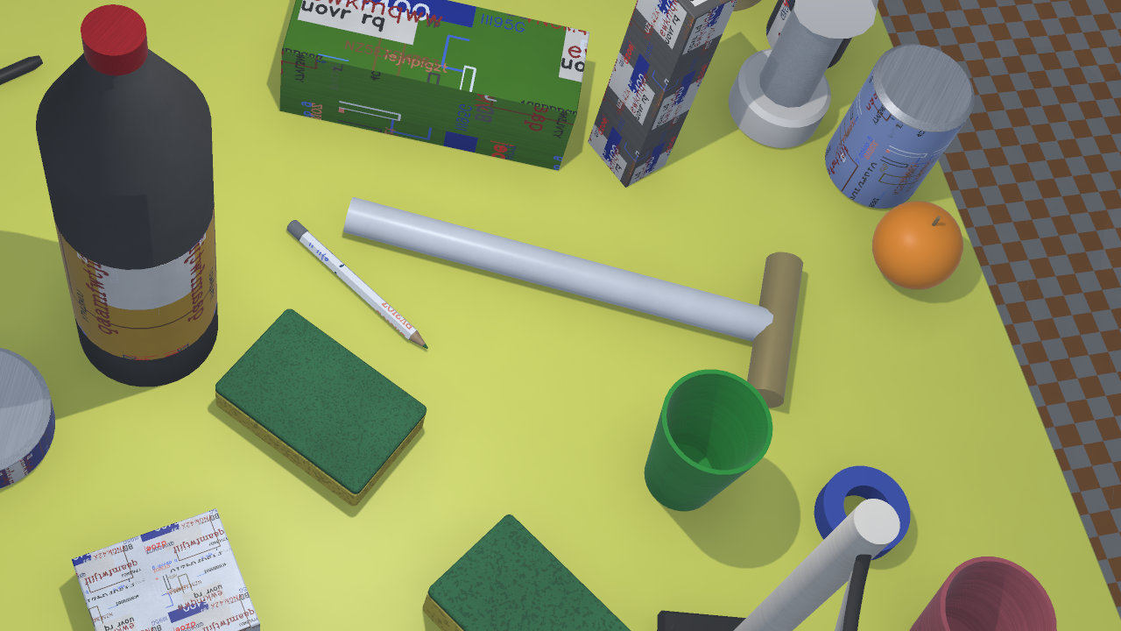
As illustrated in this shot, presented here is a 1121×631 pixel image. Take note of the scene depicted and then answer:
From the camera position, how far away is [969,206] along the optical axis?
7.065 feet

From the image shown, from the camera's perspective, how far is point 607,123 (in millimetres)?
1095

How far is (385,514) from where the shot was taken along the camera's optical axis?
0.97 m

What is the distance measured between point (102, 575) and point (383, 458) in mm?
179

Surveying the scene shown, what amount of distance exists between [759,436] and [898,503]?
0.13 m

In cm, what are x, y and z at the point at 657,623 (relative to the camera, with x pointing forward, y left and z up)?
(97.0, -6.1, -19.3)

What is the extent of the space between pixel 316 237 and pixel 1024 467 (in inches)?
20.22

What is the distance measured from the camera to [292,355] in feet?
3.22

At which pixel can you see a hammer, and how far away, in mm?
[610,284], 1052 mm

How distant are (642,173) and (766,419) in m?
0.24

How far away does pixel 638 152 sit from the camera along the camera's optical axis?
108.0cm

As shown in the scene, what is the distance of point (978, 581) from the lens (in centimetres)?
96.4

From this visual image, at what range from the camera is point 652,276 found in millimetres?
1089

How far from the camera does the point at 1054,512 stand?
1060 mm

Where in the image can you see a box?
(437, 74)

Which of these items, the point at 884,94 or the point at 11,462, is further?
the point at 884,94

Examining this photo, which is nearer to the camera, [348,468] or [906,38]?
[348,468]

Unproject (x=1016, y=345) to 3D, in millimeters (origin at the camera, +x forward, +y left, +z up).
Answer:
(2061, -608, -40)

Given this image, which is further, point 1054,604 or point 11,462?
point 1054,604
